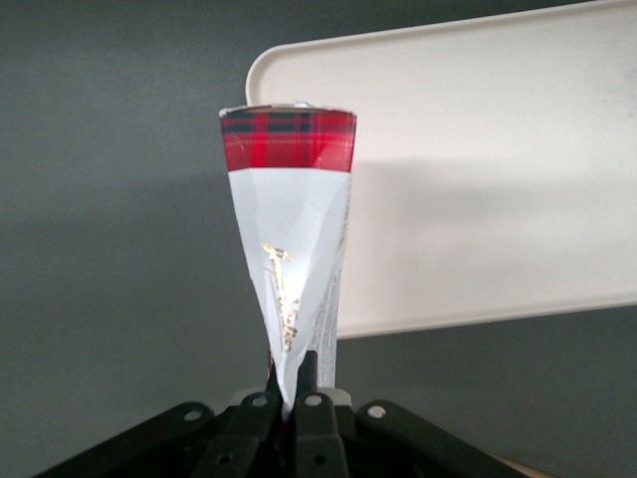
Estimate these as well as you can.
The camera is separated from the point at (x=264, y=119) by 127 millimetres.
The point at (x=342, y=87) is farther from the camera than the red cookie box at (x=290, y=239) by 197 millimetres.
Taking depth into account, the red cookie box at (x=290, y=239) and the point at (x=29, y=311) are 385 millimetres apart.
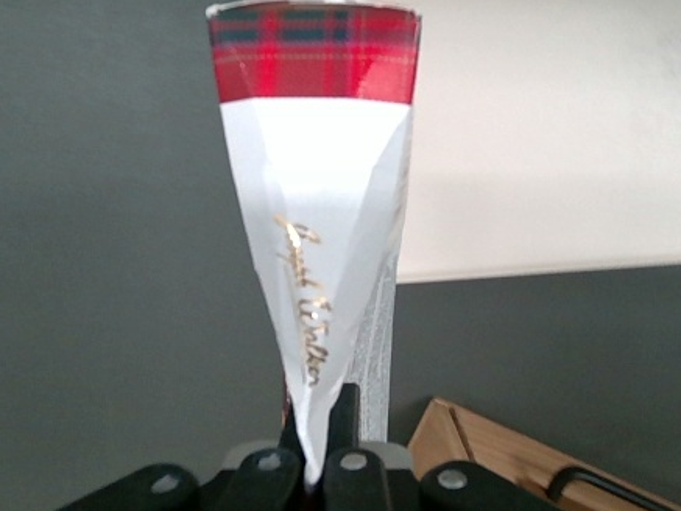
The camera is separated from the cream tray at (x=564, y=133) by 538 millimetres.
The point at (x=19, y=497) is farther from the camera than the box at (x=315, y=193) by 484 millimetres.
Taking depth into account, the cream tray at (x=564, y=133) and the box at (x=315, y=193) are 474 millimetres apart.
